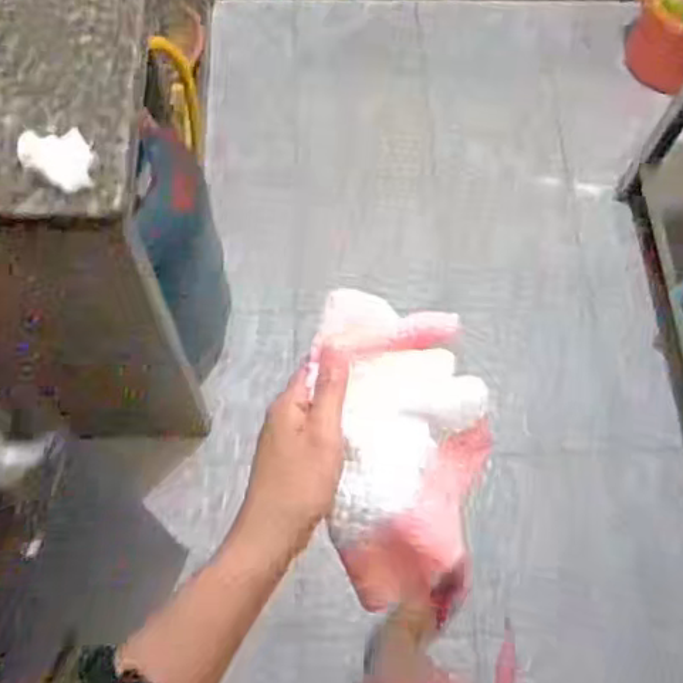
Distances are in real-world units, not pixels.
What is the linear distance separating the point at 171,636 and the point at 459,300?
4.761ft

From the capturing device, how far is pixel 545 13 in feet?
5.784

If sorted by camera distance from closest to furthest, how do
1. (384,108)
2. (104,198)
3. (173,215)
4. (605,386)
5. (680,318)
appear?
(104,198), (173,215), (680,318), (605,386), (384,108)

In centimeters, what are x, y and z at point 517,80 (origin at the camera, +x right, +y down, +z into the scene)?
(40.9, -60.6, 178.6)

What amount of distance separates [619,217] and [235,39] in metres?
1.010

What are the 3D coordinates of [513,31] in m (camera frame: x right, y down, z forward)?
(0.398, -0.717, 1.777)

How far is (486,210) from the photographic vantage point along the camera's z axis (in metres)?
1.776

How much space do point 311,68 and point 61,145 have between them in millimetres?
1271

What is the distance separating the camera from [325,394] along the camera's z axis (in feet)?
1.480

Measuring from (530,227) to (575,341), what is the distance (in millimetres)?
270

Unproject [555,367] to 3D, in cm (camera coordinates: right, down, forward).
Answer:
(47.6, 5.1, 174.7)

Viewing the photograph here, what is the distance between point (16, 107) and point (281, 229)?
114.3cm

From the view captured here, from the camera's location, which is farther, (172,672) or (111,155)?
(111,155)

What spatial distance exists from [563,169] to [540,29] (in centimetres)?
33.2

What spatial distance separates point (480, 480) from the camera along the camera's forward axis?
1460mm

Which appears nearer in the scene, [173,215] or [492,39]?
[173,215]

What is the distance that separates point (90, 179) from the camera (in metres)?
0.748

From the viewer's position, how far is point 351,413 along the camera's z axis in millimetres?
454

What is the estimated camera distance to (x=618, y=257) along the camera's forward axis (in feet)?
5.520

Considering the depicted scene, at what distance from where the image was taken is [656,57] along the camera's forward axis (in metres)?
1.756

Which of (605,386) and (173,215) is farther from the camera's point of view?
(605,386)

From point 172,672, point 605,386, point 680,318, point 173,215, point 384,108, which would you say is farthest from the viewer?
point 384,108

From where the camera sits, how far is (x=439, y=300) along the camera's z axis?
1.805m
